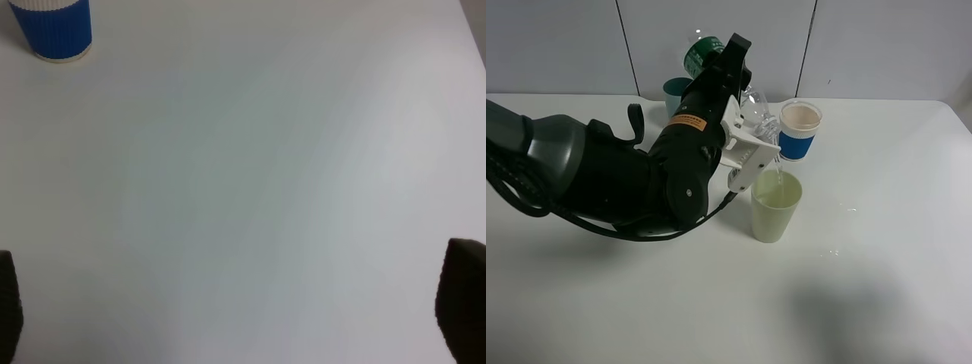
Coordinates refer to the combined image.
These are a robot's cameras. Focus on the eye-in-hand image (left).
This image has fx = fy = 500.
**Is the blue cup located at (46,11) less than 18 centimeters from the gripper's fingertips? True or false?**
False

